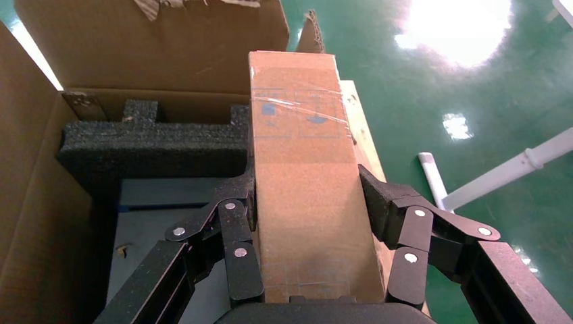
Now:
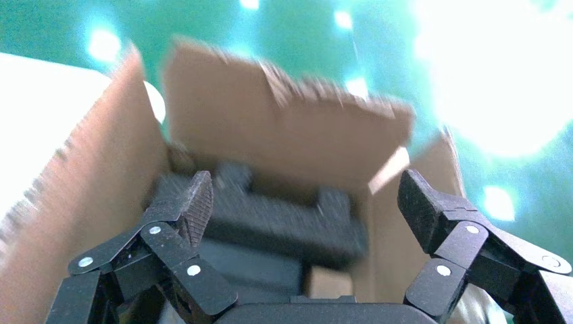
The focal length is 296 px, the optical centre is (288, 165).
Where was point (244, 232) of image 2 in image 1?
[165, 157]
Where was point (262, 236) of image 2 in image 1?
[182, 158]
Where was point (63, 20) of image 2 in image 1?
out of view
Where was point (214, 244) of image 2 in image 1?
[142, 178]
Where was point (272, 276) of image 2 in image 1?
[204, 194]
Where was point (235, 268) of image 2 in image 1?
[167, 195]
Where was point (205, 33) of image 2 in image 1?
out of view
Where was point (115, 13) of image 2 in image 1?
out of view
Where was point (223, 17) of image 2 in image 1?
out of view
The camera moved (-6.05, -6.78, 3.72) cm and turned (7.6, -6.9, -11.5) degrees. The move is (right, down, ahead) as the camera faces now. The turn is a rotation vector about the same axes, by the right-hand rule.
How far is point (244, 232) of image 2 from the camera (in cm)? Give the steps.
In image 1: (165, 157)
Lens distortion: small
With the camera's turn undone = (165, 157) rotated by (-7.6, 6.9, 11.5) degrees = (205, 176)
Parallax in y = 176 - 232 = -56 px
Pixels from centre = 176 - 165 = 11 px
Depth = (focal length * move down - pixels from centre * move ahead) / parallax = (296 * (-6.78) - 11 * 3.72) / (-56) = (-2006.88 - 40.92) / (-56) = -2047.8 / (-56) = 36.6 cm
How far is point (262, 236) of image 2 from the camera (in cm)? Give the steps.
In image 1: (182, 158)
Lens distortion: small
With the camera's turn undone = (182, 158) rotated by (-7.6, 6.9, 11.5) degrees = (220, 180)
Parallax in y = 180 - 236 = -56 px
Pixels from centre = 180 - 165 = 15 px
Depth = (focal length * move down - pixels from centre * move ahead) / parallax = (296 * (-6.78) - 15 * 3.72) / (-56) = (-2006.88 - 55.8) / (-56) = -2062.68 / (-56) = 36.8 cm
